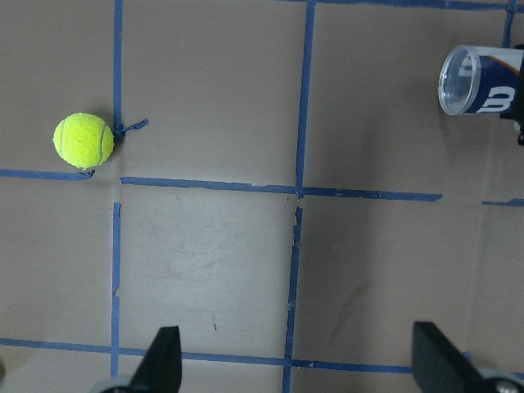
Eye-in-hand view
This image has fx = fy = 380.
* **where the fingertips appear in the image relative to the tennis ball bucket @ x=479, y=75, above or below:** Below.
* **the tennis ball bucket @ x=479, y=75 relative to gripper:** Right by 0.214 metres / up by 0.160 metres / forward by 0.254 metres.
